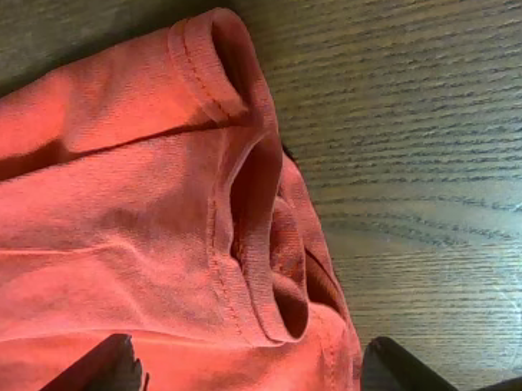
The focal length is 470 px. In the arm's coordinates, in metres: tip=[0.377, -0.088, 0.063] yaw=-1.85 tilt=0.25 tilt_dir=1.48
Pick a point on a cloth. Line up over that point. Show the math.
Cloth: at (95, 212)
Spot straight below the gripper: (278, 267)
Gap right in the picture ≈ -0.070 m
Gap up in the picture ≈ -0.007 m, ignoring height (the point only appears above the landing spot because of the viewpoint)
Picture right, in the arm's axes = (cos(yaw), sin(yaw)) = (cos(-1.85), sin(-1.85)) = (-0.276, -0.961)
Picture up, in the arm's axes = (-sin(yaw), cos(yaw)) = (0.961, -0.276)
Move = gap right × picture right + gap up × picture up = -0.070 × (-0.276, -0.961) + (-0.007) × (0.961, -0.276) = (0.013, 0.069) m
Target = tip + move = (0.377, -0.088) + (0.013, 0.069) = (0.390, -0.019) m
Length of the move = √(0.013² + 0.069²) = 0.070 m
Lined up before moving (within 0.02 m)? 0.070 ≥ 0.02, so no
